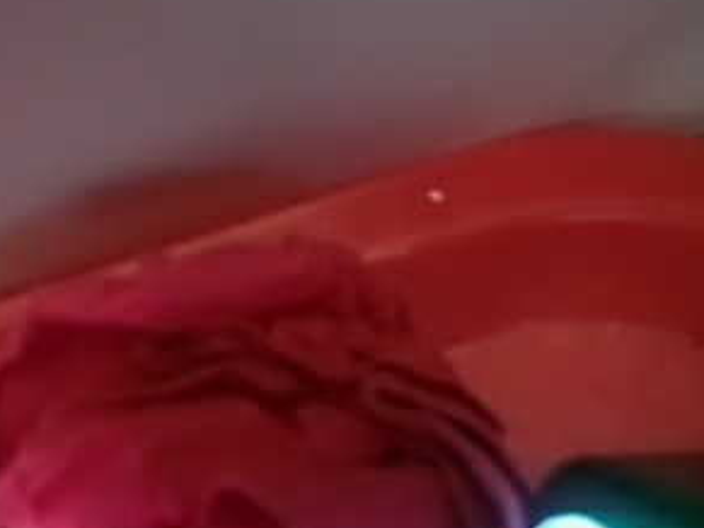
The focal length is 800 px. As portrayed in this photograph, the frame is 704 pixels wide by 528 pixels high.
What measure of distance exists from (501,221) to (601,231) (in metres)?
0.011

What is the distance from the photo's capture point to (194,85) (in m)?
0.064

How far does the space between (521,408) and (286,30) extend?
0.177 feet

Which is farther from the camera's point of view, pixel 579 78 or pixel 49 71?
pixel 579 78

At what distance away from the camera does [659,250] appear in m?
0.091

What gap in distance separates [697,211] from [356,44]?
1.70 inches

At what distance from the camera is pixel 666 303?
0.318 feet

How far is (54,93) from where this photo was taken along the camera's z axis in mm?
58

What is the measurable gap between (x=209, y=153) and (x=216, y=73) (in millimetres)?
10

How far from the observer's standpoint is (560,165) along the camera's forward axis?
0.089m

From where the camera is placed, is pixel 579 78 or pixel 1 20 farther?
pixel 579 78

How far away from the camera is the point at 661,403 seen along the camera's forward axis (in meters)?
0.098

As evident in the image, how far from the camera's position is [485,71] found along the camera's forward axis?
3.08 inches

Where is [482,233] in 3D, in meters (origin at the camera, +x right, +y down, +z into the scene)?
(0.014, -0.003, 0.087)

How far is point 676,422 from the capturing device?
0.097m

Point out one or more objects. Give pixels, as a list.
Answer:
- red paper [233,500]

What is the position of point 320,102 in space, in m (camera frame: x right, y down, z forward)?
(-0.003, -0.015, 0.073)
